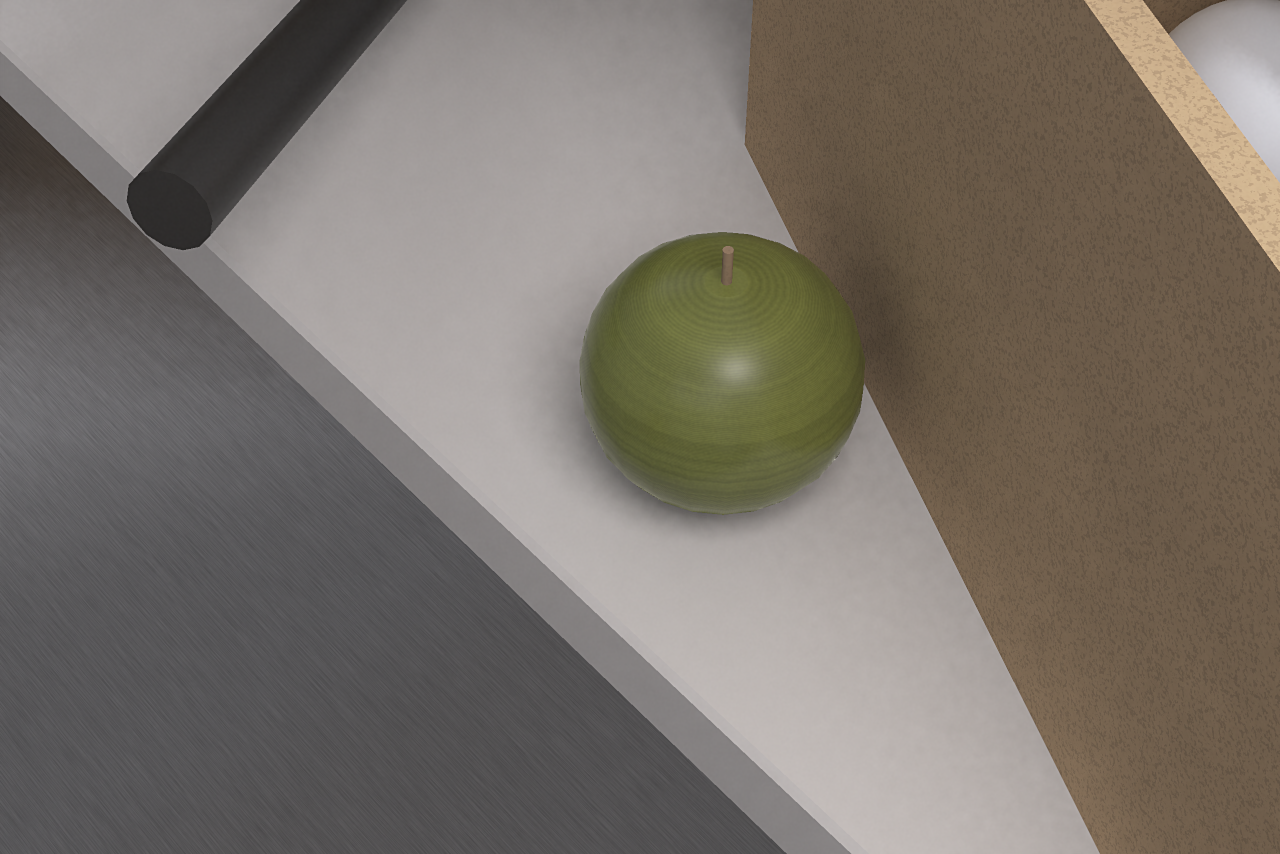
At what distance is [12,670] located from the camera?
131.4cm

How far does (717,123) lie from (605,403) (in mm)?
152

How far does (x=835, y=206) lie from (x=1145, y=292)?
0.538ft

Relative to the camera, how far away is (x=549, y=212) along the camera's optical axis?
1.770 feet

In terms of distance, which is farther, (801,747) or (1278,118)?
(1278,118)

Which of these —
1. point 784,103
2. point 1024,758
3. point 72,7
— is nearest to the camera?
point 1024,758

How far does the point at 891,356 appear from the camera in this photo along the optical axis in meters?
0.473

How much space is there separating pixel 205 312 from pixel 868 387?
1113 mm

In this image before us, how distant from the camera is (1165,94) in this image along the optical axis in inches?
12.38

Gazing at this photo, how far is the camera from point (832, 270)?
0.503 meters

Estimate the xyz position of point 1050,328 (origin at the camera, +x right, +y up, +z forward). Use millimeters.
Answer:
(81, 19, 375)

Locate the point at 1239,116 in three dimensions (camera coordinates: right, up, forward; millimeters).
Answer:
(152, 79, 482)

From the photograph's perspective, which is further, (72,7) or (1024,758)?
(72,7)

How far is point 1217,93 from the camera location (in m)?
0.483

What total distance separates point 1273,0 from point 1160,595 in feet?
0.698

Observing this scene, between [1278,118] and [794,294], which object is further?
[1278,118]

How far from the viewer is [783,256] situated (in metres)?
0.446

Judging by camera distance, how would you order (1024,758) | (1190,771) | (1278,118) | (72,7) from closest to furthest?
(1190,771) < (1024,758) < (1278,118) < (72,7)

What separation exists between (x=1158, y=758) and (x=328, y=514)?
1.079 meters

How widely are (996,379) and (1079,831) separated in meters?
0.101

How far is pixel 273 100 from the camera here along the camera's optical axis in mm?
472

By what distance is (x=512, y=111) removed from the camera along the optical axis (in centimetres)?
56.7

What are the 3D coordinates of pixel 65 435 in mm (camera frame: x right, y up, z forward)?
(-437, -6, 1447)
